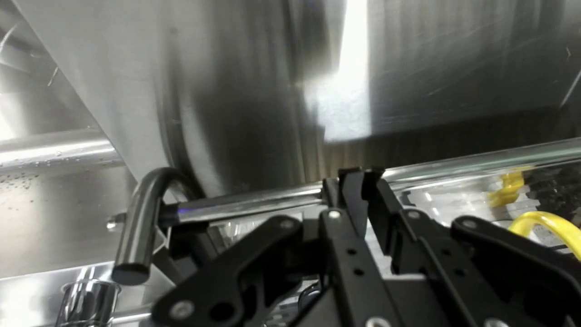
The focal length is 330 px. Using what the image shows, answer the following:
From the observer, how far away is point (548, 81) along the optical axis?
216 millimetres

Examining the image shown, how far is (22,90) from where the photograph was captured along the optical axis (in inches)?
13.24

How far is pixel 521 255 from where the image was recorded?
10.3cm

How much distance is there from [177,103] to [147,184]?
4.8cm

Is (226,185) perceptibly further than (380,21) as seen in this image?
Yes

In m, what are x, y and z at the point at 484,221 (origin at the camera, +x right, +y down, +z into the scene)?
(0.070, 0.021, 0.122)

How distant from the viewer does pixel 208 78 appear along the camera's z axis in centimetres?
17.9

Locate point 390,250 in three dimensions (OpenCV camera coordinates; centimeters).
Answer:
(3.9, 3.5, 13.5)

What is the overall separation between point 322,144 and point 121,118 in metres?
0.125

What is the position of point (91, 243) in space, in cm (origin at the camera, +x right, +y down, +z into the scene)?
(-19.5, 7.5, 32.1)

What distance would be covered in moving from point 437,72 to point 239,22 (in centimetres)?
11.9

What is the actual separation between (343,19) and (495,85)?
0.115m

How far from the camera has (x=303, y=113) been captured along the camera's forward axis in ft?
0.677

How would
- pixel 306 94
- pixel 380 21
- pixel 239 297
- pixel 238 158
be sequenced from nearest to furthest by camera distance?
pixel 239 297
pixel 380 21
pixel 306 94
pixel 238 158

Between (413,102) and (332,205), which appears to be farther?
(413,102)

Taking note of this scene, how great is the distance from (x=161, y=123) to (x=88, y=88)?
0.040 m

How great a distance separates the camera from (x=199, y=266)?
0.580 ft

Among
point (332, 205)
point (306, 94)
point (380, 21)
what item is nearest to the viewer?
point (332, 205)

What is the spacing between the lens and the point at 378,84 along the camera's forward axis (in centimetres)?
19.8

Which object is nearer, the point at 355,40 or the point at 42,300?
the point at 355,40

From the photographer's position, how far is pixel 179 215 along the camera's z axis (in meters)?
0.162

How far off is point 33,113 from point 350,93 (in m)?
0.348

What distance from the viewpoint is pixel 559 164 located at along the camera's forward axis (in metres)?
0.177
